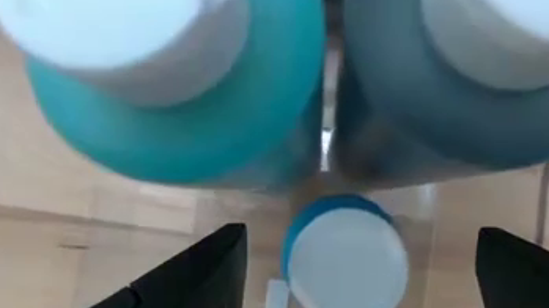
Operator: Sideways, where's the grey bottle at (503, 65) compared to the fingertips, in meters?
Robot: right: 0.014
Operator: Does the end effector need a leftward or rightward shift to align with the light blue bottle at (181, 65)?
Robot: left
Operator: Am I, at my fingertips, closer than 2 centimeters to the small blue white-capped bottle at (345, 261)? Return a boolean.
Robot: true
